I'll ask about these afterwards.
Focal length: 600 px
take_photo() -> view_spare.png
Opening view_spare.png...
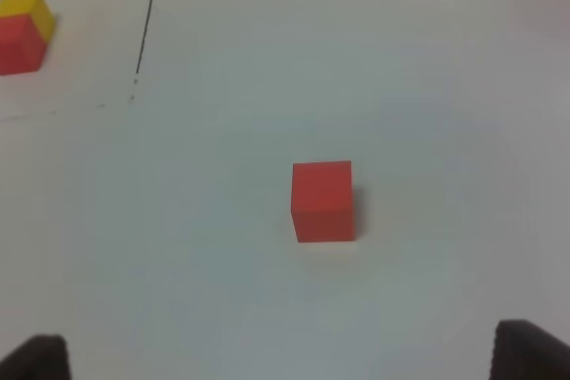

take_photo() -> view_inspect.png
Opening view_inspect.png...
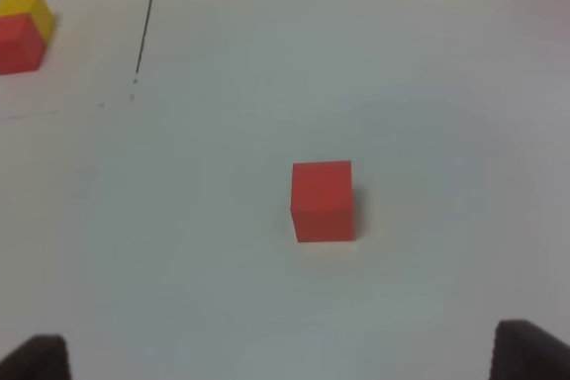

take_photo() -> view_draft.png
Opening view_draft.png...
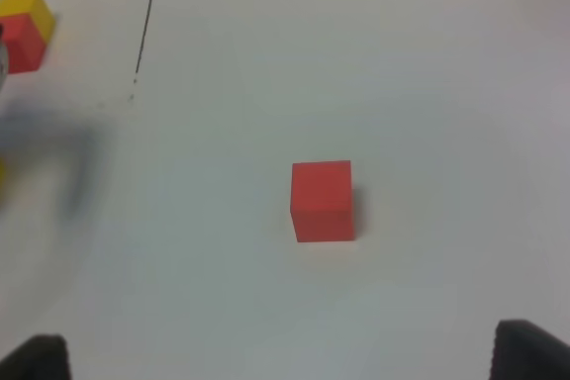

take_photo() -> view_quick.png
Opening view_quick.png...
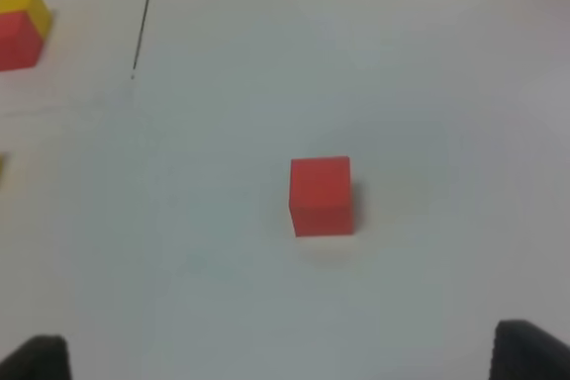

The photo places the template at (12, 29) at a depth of 0.571 m.
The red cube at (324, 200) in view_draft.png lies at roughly 0.396 m from the camera.
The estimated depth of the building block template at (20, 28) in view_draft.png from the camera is 0.577 m.
